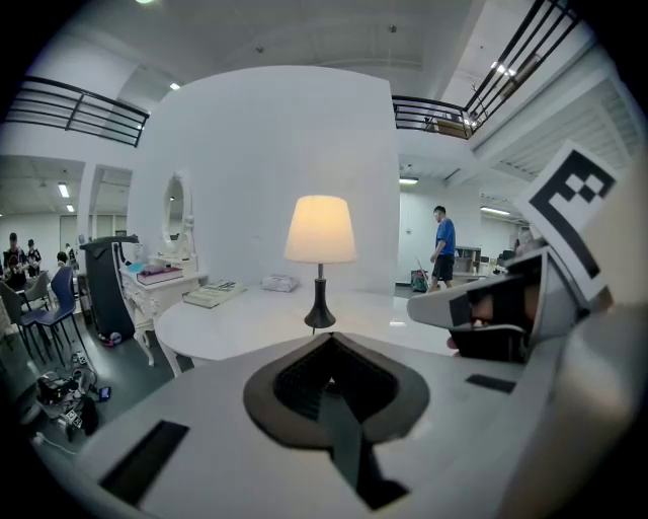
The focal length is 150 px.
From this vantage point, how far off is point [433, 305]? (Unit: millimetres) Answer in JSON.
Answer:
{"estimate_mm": 104}
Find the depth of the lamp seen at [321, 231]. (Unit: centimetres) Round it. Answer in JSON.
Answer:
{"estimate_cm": 36}
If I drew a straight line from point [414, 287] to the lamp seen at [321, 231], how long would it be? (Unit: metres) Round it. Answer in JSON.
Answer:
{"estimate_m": 3.30}
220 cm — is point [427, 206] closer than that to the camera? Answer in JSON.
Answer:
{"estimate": false}
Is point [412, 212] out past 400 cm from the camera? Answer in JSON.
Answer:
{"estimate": false}
